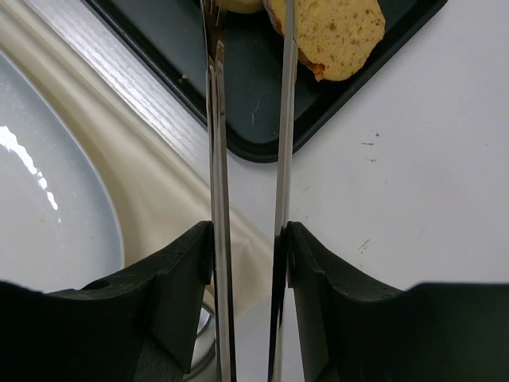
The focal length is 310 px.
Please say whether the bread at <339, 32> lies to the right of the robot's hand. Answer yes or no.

yes

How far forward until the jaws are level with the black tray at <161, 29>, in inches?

6.2 in

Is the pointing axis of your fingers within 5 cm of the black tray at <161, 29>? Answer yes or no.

no

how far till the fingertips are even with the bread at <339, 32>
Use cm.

14.8 cm

